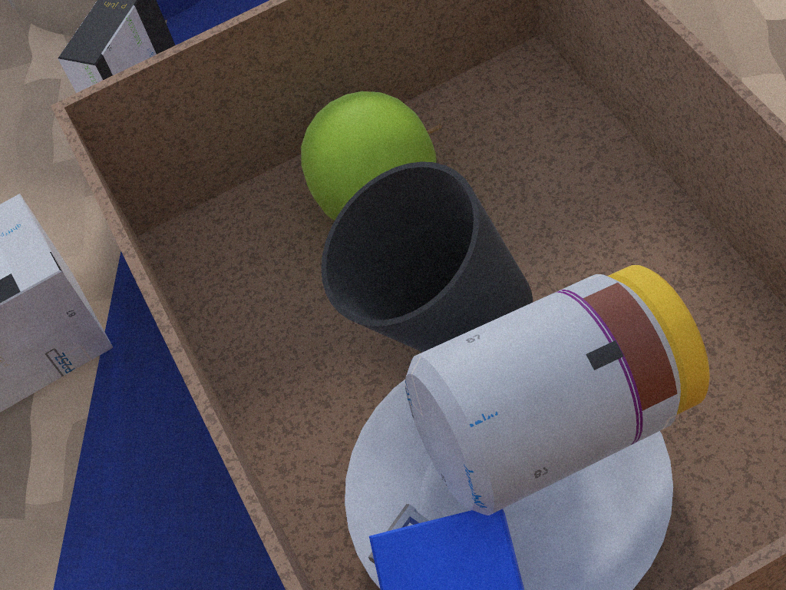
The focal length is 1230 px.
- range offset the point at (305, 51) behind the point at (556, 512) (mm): 105
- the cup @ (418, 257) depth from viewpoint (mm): 645
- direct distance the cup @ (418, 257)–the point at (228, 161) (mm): 165
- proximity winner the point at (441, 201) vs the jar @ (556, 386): jar @ (556, 386)
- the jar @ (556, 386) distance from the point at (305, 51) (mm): 297
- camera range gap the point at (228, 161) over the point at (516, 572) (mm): 214
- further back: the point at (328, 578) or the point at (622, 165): point at (622, 165)
